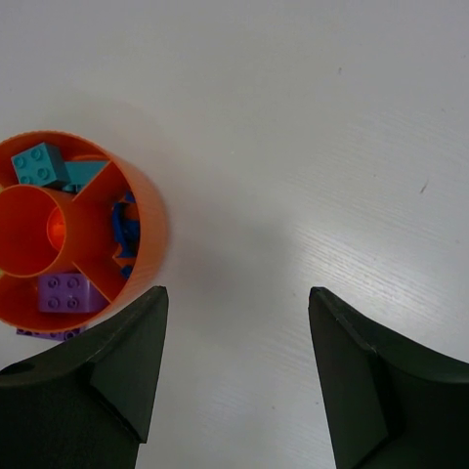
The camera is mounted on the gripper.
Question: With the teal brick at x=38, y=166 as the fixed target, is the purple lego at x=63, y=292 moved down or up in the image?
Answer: Up.

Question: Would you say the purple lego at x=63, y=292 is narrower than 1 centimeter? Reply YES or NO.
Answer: NO.

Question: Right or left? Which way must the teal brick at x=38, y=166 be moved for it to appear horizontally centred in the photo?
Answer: Right.

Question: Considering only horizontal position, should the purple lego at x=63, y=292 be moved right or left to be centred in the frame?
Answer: Right.

